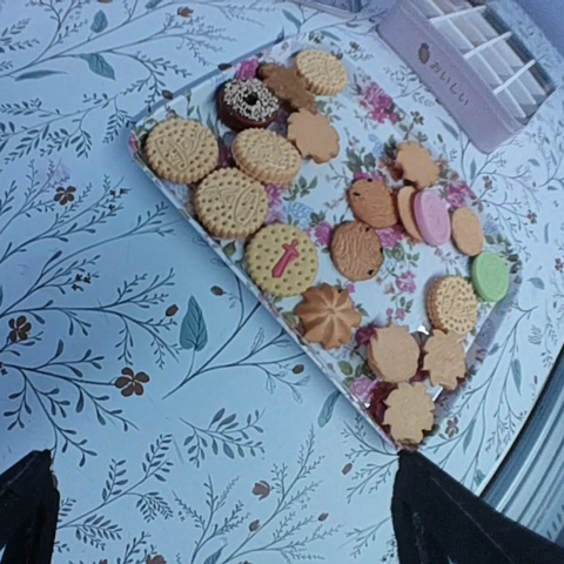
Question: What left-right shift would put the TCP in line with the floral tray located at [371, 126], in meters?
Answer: 0.123 m to the right

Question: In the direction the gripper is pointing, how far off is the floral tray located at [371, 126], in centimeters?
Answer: 26.8 cm

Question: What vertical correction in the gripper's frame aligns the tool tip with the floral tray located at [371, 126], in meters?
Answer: 0.070 m up

